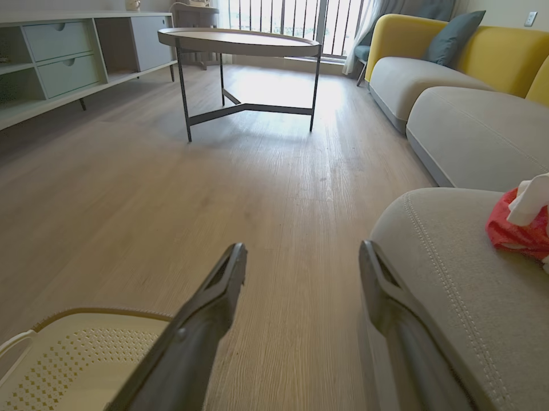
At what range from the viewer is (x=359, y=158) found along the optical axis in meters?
1.38

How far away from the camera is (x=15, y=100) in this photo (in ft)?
4.37

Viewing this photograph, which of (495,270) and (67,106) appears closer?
(495,270)

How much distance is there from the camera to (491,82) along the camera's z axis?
1.58 m

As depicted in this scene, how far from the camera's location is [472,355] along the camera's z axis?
0.24 metres

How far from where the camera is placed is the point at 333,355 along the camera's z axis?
580 mm

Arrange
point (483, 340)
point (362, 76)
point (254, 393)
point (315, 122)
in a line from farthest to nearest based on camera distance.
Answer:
point (362, 76), point (315, 122), point (254, 393), point (483, 340)

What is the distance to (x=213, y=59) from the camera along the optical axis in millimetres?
3362

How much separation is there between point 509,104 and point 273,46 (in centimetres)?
97.1

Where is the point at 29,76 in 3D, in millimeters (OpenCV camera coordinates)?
(-1070, -564, 1284)

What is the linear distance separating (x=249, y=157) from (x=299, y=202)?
1.388 feet

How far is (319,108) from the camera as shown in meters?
2.07

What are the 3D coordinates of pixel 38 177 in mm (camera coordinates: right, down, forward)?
(-918, -110, 1159)

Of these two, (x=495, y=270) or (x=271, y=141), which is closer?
(x=495, y=270)

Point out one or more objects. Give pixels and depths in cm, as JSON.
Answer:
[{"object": "grey seat", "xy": [478, 297], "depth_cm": 27.7}]

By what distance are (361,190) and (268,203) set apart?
15.26 inches

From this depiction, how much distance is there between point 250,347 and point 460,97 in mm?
1244

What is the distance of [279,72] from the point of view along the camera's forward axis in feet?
10.21
